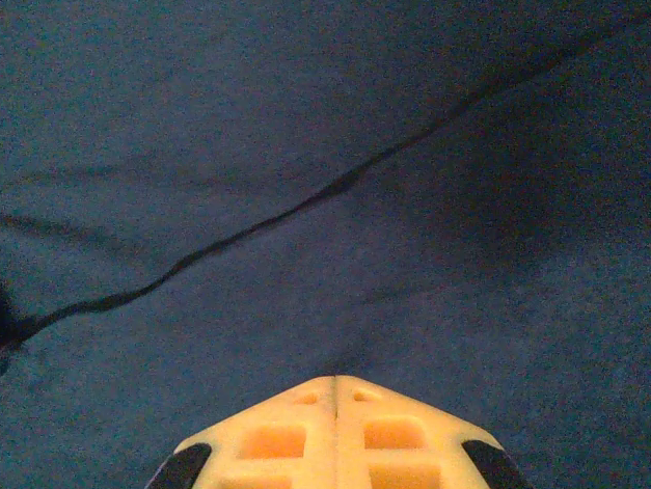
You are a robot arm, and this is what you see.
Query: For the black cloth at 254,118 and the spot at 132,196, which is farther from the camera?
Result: spot at 132,196
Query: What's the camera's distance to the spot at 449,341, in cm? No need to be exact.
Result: 14
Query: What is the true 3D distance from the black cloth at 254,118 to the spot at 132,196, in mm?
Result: 82
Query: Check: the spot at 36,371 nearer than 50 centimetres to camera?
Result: Yes
